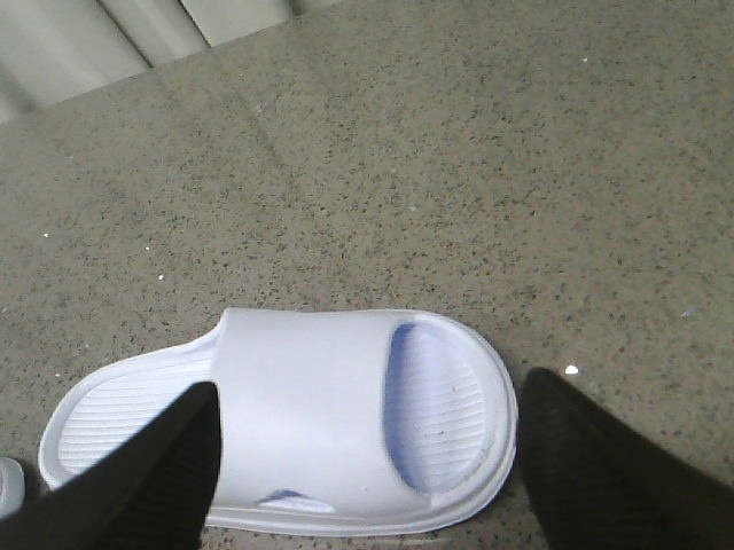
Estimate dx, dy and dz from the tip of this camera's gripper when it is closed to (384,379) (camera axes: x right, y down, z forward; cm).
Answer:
(0.5, 1.5, 10.8)

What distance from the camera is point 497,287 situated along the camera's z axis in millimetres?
281

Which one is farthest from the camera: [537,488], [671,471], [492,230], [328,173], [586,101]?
[328,173]

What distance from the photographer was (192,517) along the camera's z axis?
0.09 m

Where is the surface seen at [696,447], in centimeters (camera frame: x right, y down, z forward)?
(12.0, 6.8, 20.8)

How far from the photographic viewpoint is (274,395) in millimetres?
224

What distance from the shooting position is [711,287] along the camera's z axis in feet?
0.79

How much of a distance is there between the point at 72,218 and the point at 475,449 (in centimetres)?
40.0

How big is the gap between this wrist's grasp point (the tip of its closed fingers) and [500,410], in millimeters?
112

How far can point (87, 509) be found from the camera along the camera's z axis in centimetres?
7.1

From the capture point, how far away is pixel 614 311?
0.25 meters

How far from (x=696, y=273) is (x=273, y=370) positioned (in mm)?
188

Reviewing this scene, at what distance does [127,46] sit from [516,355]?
53.3cm

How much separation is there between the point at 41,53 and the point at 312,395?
1.864 feet

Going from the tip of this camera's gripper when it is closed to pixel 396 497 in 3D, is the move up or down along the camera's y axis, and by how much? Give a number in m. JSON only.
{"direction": "down", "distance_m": 0.054}

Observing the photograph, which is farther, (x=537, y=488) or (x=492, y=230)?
(x=492, y=230)

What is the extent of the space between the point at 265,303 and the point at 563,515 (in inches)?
10.18

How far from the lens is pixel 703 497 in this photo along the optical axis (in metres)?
0.07

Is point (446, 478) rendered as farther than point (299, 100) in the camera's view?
No

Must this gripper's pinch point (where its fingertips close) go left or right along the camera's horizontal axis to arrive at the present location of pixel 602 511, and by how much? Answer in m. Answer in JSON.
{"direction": "right", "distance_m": 0.031}

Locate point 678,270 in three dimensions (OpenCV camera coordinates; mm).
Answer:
(137, 3, 252)

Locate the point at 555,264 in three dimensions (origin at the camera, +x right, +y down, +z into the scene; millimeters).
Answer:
(91, 0, 276)

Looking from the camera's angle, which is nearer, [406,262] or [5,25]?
[406,262]

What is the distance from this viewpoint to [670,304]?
0.24 m

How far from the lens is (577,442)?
0.281 ft

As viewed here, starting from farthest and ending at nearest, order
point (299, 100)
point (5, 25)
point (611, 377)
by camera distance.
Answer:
point (5, 25), point (299, 100), point (611, 377)

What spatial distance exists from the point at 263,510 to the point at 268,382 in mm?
49
